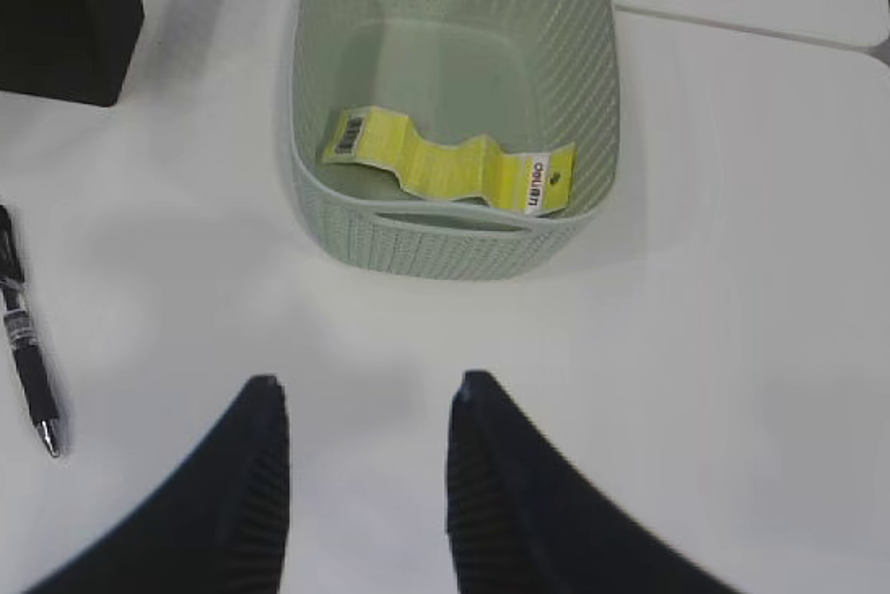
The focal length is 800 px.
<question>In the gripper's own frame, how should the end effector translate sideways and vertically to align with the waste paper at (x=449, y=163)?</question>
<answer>2.1 inches to the right and 3.1 inches down</answer>
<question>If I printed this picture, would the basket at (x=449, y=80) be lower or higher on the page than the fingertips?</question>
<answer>higher</answer>
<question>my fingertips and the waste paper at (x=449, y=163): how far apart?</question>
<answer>13.2 inches</answer>
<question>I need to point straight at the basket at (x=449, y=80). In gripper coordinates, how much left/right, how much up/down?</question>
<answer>2.3 inches to the right and 1.8 inches down</answer>
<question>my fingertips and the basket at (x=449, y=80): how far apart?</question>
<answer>15.1 inches</answer>
